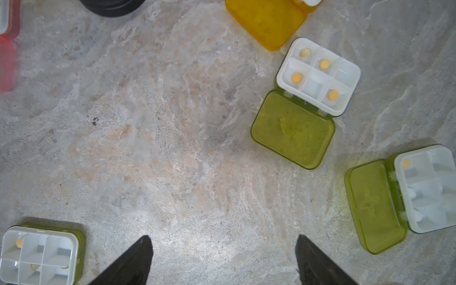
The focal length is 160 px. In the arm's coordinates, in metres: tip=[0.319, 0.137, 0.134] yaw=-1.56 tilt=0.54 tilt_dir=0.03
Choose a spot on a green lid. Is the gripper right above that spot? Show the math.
Green lid: at (288, 129)
Where the gripper would land: (223, 198)
Error right in the image ≈ 0.089 m
Error up in the image ≈ 0.089 m
Image right, in the arm's axes = (cos(yaw), sin(yaw)) = (cos(-1.56), sin(-1.56)) = (0.011, -1.000)
Image up, in the arm's axes = (-sin(yaw), cos(yaw)) = (1.000, 0.011)
Move = error right · image right + error up · image up = 0.089 · (0.011, -1.000) + 0.089 · (1.000, 0.011) = (0.090, -0.088) m
Goal = tip + move = (0.319, 0.137) + (0.090, -0.088) = (0.409, 0.049) m
Length of the move = √(0.090² + (-0.088)²) = 0.126 m
Lined up (within 0.02 m)? 0.126 ≥ 0.02, so no
